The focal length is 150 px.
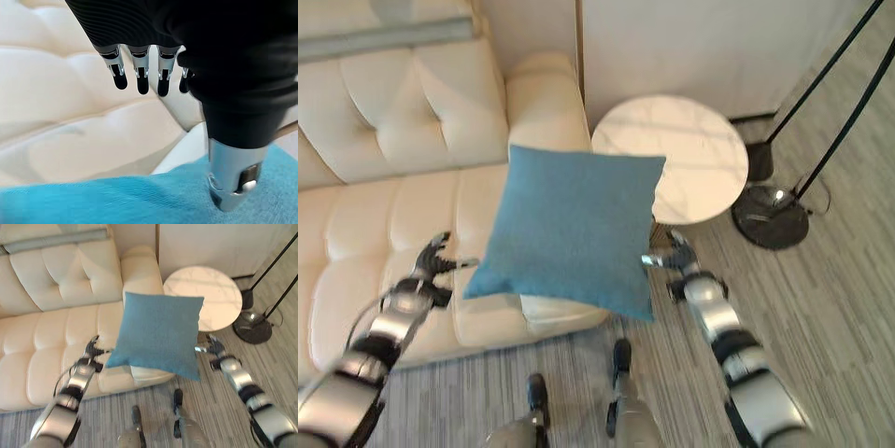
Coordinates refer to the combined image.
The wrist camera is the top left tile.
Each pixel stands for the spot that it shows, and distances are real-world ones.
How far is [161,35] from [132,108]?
390 mm

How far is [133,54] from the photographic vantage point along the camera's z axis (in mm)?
151

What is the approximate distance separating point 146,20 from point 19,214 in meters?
0.167

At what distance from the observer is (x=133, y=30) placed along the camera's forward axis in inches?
3.15

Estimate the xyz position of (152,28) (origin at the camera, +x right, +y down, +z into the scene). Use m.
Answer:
(0.000, -0.049, 0.078)

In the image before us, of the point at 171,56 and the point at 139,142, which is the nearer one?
the point at 171,56

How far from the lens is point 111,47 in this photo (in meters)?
0.116

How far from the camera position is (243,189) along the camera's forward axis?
0.254ft

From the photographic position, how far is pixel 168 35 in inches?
2.55

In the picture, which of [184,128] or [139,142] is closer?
[139,142]

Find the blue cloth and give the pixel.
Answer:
[93,205]

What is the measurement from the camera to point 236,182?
0.077 m

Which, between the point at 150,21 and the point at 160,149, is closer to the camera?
the point at 150,21

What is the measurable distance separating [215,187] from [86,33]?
12.0 cm

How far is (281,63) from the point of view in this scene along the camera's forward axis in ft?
0.145

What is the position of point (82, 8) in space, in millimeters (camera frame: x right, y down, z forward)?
(-32, -51, 66)

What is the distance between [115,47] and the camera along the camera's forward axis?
12.3cm

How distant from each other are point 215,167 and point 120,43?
9.6cm
